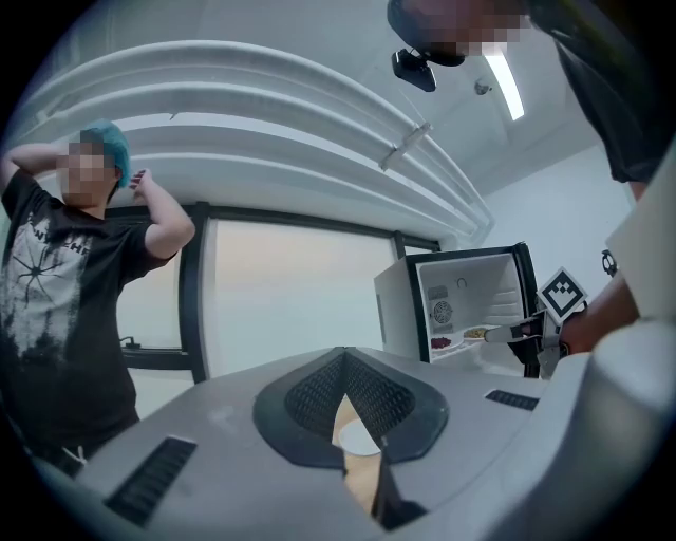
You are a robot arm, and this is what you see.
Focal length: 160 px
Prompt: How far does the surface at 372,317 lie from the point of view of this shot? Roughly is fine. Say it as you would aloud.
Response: One thousand two hundred thirteen millimetres

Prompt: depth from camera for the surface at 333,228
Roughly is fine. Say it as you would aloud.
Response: One thousand two hundred thirty-nine millimetres

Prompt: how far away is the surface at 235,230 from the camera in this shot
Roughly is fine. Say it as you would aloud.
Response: Eight hundred ninety-three millimetres

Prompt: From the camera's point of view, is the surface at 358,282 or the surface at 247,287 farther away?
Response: The surface at 358,282

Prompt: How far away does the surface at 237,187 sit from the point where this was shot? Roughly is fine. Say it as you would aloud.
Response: Seven hundred twenty-seven millimetres

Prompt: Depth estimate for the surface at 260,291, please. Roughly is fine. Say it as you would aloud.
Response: Eight hundred eighty-eight millimetres

